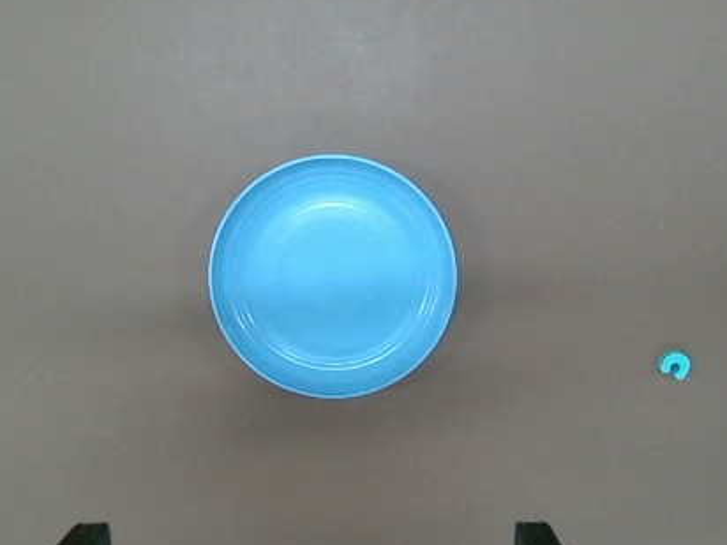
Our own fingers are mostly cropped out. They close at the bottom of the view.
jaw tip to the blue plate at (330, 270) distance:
40.3 centimetres.
